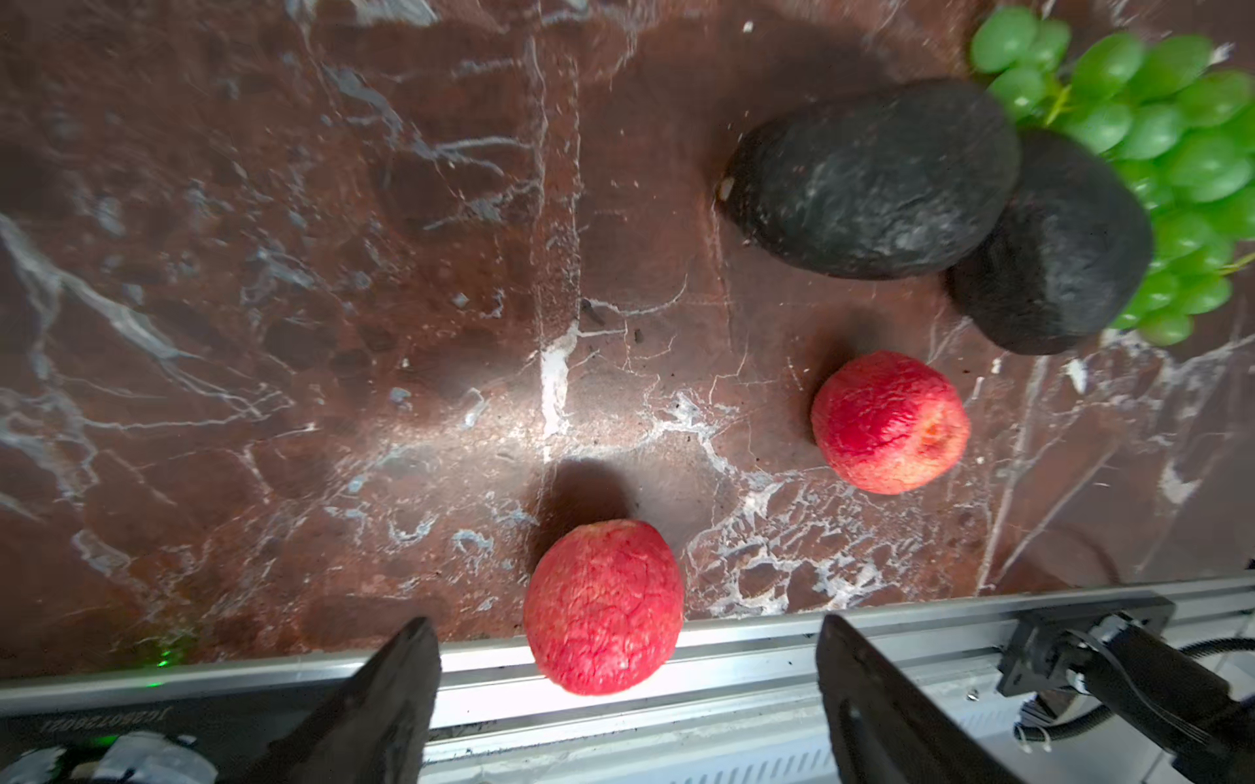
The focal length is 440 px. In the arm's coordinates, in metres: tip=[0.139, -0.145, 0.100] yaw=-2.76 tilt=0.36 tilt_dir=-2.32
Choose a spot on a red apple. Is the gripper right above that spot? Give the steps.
Red apple: pixel (891, 426)
Where the gripper would land: (552, 453)
Offset right in the picture ≈ 0.125 m
Offset up in the picture ≈ 0.011 m
Picture right, in the arm's axes = (cos(yaw), sin(yaw)) = (cos(-2.76), sin(-2.76)) = (-0.928, -0.372)
Picture up, in the arm's axes = (-sin(yaw), cos(yaw)) = (0.372, -0.928)
Move = offset right × picture right + offset up × picture up = 0.125 × (-0.928, -0.372) + 0.011 × (0.372, -0.928) = (-0.112, -0.057) m
Target = tip + move = (0.139, -0.145) + (-0.112, -0.057) = (0.027, -0.202) m
Distance to move = √((-0.112)² + (-0.057)²) = 0.126 m
Lined up (within 0.02 m)? 0.126 ≥ 0.02, so no
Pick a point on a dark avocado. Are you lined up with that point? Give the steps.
Dark avocado: pixel (869, 186)
Where the gripper would land: (552, 453)
Offset right in the picture ≈ 0.089 m
Offset up in the picture ≈ 0.089 m
Picture right, in the arm's axes = (cos(yaw), sin(yaw)) = (cos(-2.76), sin(-2.76)) = (-0.928, -0.372)
Picture up, in the arm's axes = (-sin(yaw), cos(yaw)) = (0.372, -0.928)
Move = offset right × picture right + offset up × picture up = 0.089 × (-0.928, -0.372) + 0.089 × (0.372, -0.928) = (-0.049, -0.116) m
Target = tip + move = (0.139, -0.145) + (-0.049, -0.116) = (0.090, -0.261) m
Distance to move = √((-0.049)² + (-0.116)²) = 0.126 m
Lined up (within 0.02 m)? 0.126 ≥ 0.02, so no
